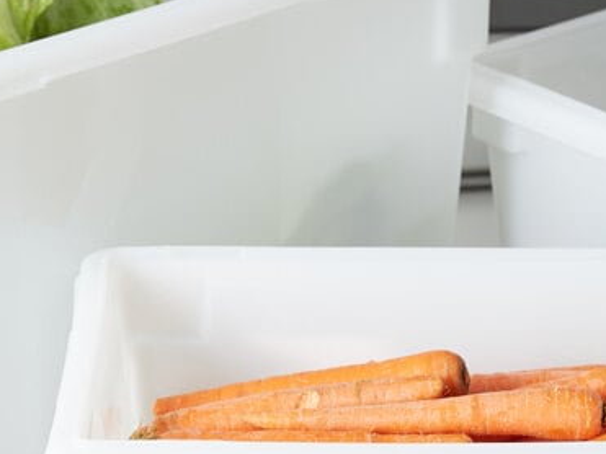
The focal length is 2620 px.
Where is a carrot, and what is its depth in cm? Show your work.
Pixel: (464, 413)
Endpoints: (255, 420), (601, 410)
Apparent size = √((601 − 255)² + (420 − 410)²) = 346 px
True size ≈ 21.5 cm
Depth = focal length × true size / apparent size = 2620 × 21.5 / 346 = 162.8 cm
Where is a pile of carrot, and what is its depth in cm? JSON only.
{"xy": [451, 404], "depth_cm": 163.0}
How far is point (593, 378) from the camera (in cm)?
168.1
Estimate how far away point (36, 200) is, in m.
1.705
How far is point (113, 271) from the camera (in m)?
1.703
